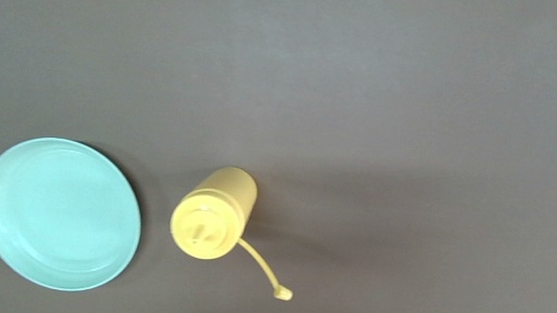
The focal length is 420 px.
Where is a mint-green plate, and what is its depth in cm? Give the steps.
Pixel: (60, 212)
Opposite edges: (60, 139), (60, 289)
Size in the image = 289 − 139 = 150 px
Real size ≈ 19.9 cm
Distance from the camera = focal length × real size / size in the image = 420 × 19.9 / 150 = 55.7 cm
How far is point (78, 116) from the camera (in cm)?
51.8
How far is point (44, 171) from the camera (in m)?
0.527
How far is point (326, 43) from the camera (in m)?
0.496
